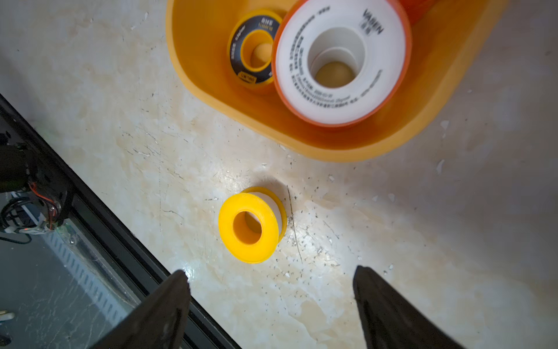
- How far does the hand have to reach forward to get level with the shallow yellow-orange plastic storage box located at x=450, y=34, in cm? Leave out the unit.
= 4.7
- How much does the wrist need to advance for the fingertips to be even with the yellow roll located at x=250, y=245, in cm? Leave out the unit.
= 6.0
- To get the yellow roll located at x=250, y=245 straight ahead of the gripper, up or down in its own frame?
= down
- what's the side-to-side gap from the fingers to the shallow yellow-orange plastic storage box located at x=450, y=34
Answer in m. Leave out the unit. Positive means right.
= +0.084
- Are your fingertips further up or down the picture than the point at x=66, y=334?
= up
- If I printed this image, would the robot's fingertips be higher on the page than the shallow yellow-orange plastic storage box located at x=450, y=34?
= no
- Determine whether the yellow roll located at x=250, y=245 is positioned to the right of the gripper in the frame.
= no
